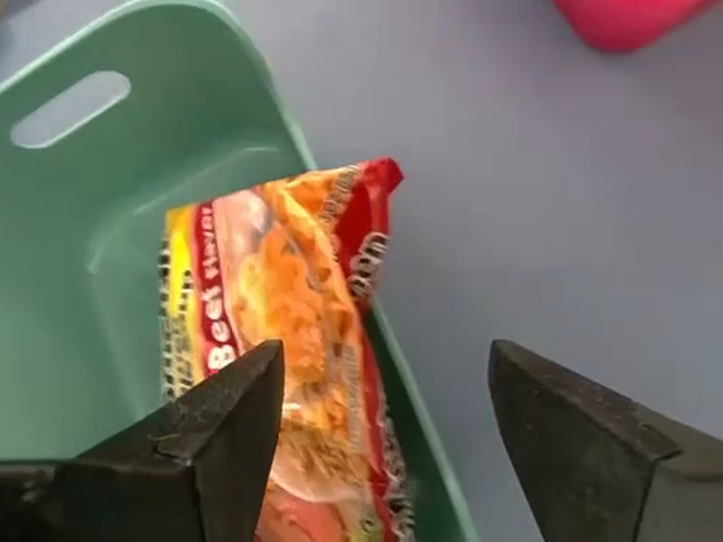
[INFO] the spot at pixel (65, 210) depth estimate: 0.201 meters
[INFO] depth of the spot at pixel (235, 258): 0.140 meters
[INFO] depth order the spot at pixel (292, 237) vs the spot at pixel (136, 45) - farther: the spot at pixel (136, 45)
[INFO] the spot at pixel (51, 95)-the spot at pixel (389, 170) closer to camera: the spot at pixel (389, 170)
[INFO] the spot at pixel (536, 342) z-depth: 0.180 meters
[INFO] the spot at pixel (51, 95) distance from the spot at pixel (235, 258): 0.088 meters
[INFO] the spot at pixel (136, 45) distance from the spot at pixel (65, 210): 0.089 meters
